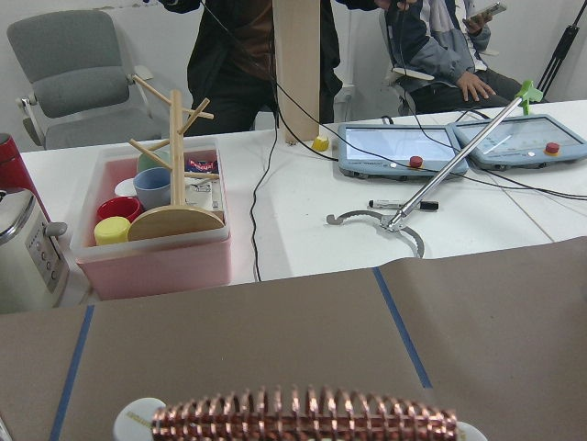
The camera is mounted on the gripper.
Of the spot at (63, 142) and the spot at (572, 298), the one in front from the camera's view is the spot at (572, 298).
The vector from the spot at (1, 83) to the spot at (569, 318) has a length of 247.3 cm.
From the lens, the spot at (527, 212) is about 88.5 cm away.
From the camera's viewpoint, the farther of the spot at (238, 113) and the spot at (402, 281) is the spot at (238, 113).
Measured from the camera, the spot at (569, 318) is 54.4 cm away.
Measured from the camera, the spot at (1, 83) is 206.5 cm away.
